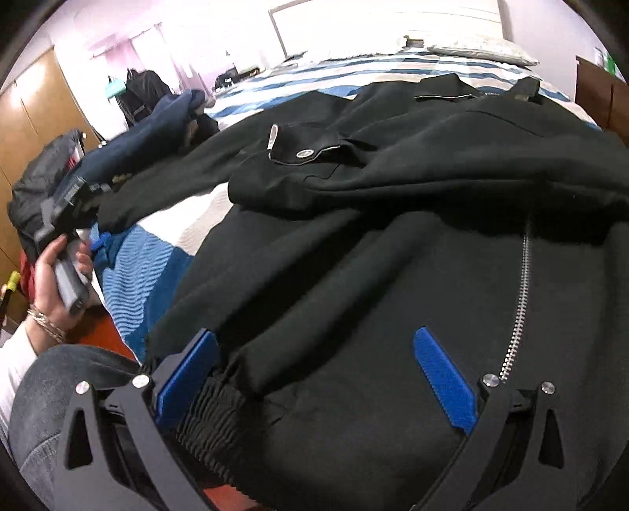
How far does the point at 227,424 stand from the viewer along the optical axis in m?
0.110

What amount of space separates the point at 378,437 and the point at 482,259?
12.2 cm

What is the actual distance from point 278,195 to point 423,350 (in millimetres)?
145

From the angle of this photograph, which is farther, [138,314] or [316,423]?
[138,314]

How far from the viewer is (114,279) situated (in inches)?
9.20

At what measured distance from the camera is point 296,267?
15.3cm

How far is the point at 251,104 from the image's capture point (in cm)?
68.9

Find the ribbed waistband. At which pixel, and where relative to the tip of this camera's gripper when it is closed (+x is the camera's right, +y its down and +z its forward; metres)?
(212,416), offset (-0.061, 0.054, -0.017)

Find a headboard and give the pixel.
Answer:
(392, 23)

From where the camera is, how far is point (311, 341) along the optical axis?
0.422 feet

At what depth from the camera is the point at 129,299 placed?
0.211 metres

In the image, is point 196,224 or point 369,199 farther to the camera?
point 196,224

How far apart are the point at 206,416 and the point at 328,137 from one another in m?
0.251

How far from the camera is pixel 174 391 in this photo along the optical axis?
0.216 ft

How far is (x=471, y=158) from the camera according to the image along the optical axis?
0.125 meters

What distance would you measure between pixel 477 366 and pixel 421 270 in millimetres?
68

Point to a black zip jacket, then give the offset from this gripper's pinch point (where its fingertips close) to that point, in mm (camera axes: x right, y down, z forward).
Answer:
[392,243], offset (47, -49, 17)

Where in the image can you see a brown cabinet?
[597,94]

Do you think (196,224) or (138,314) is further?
(196,224)

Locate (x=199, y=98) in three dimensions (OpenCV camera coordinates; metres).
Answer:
(-0.289, -0.413, 0.451)

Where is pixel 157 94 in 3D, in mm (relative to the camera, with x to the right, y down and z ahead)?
(-1734, -1858, 1722)

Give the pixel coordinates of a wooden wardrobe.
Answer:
(35,110)
